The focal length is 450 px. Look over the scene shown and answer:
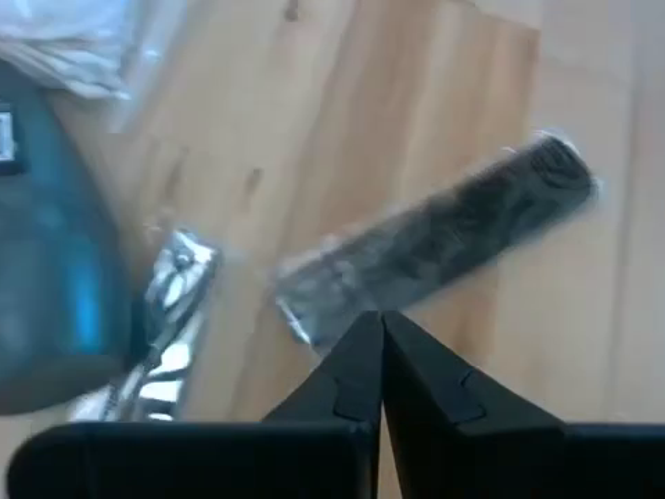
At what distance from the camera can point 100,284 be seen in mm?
115

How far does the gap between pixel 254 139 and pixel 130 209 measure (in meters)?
0.049

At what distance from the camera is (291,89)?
17.1 cm

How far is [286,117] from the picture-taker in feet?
0.550

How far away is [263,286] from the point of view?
0.150m

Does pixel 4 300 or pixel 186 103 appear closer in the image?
pixel 4 300

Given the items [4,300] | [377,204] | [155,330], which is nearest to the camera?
[4,300]

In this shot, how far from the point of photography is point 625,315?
0.158 metres

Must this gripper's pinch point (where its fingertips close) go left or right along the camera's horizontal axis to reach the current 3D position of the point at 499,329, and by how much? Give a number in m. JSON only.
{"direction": "right", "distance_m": 0.044}

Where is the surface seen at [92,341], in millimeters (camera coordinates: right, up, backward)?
(-57, -22, -106)

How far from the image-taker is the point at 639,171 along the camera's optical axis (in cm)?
17.5

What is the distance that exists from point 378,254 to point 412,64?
8.1 cm

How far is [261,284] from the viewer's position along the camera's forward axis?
15.0 centimetres

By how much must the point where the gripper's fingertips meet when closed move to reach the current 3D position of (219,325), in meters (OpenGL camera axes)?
(-0.049, -0.004, -0.036)

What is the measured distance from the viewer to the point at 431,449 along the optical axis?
0.216 ft

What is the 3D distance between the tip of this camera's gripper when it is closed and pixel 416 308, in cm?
4.6

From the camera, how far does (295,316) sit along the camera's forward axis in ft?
0.486

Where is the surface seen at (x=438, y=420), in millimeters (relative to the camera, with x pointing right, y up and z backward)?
(15, -24, -62)

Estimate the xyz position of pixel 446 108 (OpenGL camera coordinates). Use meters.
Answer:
(0.045, 0.055, -0.175)

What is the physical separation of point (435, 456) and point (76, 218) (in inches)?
4.20

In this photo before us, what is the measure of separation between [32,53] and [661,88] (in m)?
0.244

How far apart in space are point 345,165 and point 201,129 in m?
0.054

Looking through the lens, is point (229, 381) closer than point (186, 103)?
Yes

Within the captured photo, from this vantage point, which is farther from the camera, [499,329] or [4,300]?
[499,329]

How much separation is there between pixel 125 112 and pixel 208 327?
0.273 ft

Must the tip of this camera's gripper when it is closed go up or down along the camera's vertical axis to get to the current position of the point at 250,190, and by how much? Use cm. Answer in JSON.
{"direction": "up", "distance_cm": 4.1}

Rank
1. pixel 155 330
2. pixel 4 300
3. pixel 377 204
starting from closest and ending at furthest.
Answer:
1. pixel 4 300
2. pixel 155 330
3. pixel 377 204
